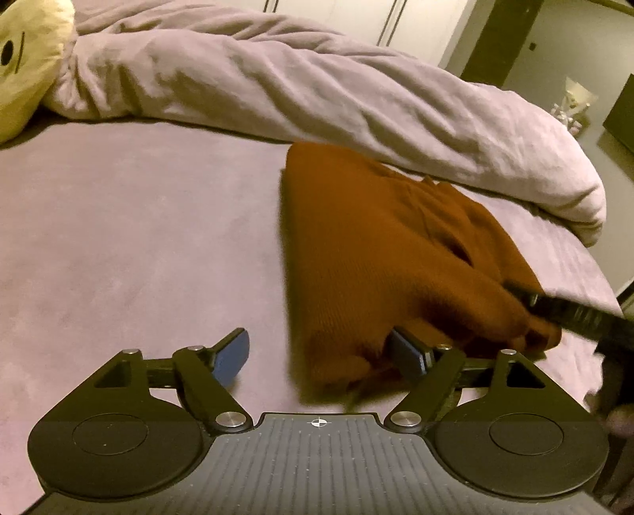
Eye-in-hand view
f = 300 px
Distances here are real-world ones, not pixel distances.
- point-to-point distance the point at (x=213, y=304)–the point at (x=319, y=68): 0.358 m
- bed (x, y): (x=139, y=221)
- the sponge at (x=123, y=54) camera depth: Not in view
